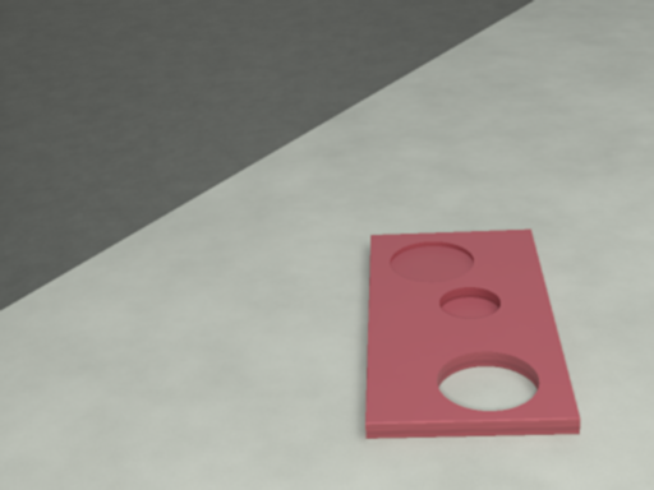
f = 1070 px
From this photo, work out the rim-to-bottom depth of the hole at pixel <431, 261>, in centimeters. about 0.3 cm
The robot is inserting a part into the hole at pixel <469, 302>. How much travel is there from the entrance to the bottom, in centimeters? about 0.7 cm
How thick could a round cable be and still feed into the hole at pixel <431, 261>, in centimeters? about 4.7 cm
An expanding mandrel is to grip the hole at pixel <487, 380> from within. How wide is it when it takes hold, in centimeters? about 4.7 cm
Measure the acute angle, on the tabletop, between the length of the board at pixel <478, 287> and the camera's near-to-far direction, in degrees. about 5 degrees
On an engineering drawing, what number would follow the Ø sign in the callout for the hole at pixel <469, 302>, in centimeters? about 3.2 cm
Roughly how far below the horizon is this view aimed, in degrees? about 28 degrees
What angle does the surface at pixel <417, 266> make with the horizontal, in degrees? about 0 degrees
